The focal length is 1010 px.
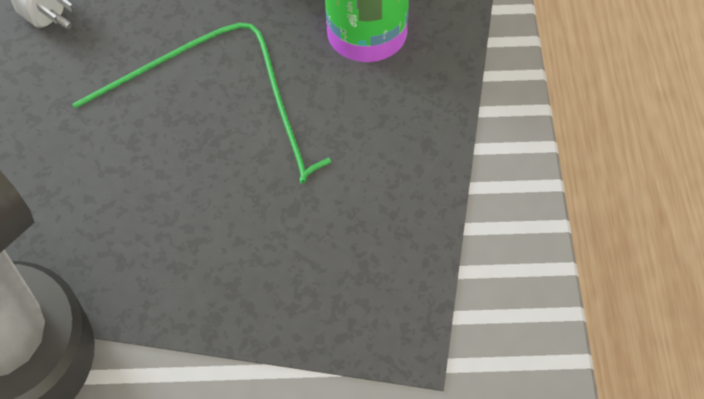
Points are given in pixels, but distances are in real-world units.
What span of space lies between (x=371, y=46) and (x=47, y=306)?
24.8 cm

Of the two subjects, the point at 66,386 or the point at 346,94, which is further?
the point at 346,94

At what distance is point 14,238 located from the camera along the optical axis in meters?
0.423

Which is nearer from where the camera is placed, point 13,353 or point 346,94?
point 13,353

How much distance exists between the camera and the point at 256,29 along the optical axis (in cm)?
64.6

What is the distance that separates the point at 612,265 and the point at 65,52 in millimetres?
970

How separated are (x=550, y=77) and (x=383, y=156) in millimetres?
1059

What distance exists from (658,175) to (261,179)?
3.416 feet

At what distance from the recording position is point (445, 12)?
65.5 cm

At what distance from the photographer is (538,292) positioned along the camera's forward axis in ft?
1.800

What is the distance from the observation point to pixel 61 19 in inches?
25.19

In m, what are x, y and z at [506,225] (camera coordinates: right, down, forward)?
(0.087, 0.015, 0.571)

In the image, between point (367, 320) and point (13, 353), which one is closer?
point (13, 353)

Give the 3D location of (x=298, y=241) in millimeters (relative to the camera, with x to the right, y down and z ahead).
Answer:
(-30, 23, 567)

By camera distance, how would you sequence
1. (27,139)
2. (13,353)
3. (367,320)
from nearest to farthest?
(13,353)
(367,320)
(27,139)

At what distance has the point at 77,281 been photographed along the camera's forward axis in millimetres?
556

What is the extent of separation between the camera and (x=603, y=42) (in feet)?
5.363

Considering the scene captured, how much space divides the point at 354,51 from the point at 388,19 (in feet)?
0.111

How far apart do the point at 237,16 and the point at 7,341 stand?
0.275 metres

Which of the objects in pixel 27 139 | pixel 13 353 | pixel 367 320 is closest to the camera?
pixel 13 353

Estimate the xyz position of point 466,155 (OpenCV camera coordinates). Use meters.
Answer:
(0.067, -0.026, 0.595)

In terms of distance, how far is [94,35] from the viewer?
65.0 cm

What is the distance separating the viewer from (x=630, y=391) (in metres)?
1.322
